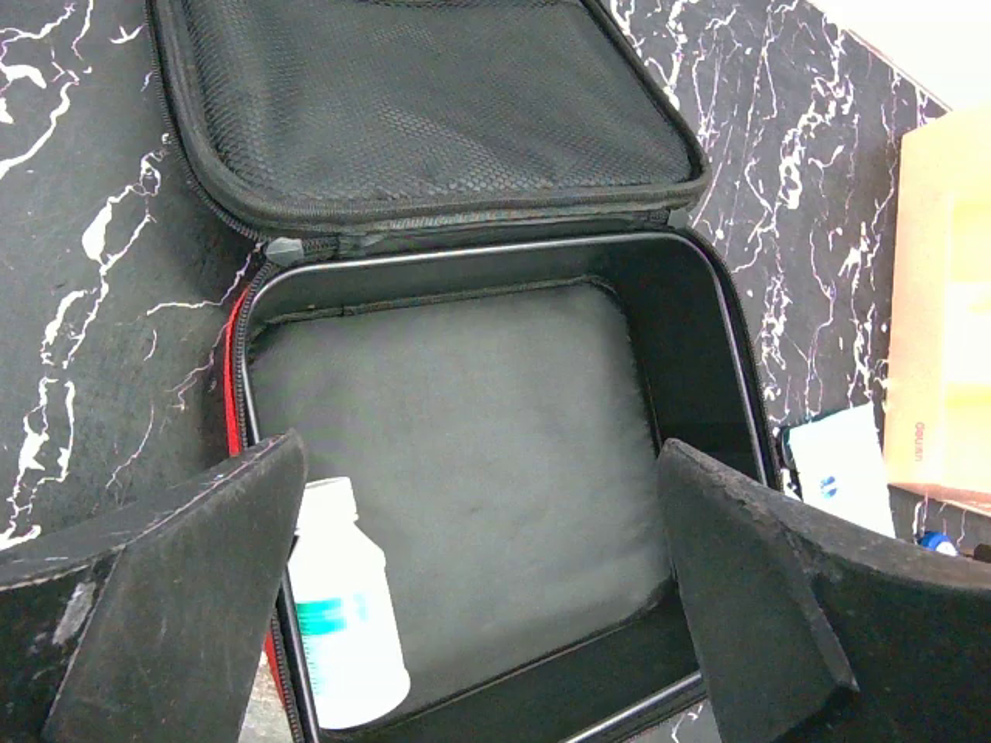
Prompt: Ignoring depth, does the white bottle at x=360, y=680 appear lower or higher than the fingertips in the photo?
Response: Lower.

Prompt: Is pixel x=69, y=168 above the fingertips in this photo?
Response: Yes.

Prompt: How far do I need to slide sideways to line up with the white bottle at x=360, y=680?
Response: Left 2 inches.

